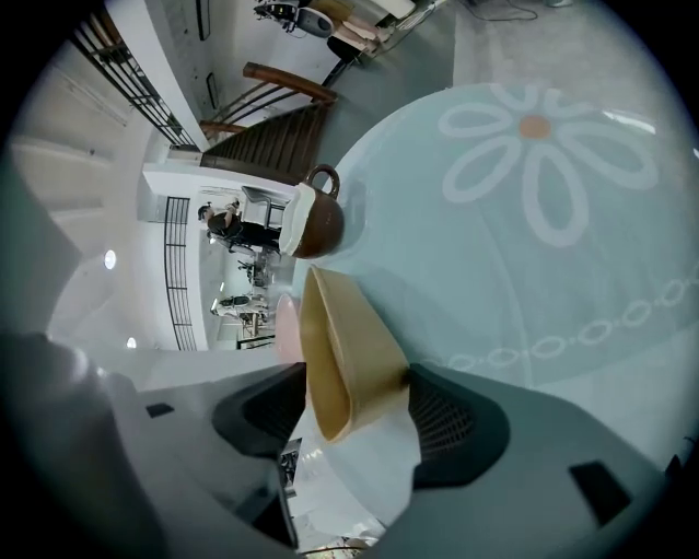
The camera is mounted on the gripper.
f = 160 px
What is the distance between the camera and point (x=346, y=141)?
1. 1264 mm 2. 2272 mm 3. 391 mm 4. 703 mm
1
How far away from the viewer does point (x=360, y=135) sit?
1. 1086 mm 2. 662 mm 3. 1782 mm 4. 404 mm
1
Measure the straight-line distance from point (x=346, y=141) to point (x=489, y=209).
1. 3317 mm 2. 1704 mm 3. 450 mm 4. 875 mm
2
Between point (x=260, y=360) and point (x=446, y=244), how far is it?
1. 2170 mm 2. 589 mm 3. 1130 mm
2
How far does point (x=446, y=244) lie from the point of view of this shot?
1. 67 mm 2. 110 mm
2
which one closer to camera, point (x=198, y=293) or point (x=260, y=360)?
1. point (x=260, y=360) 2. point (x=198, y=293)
1
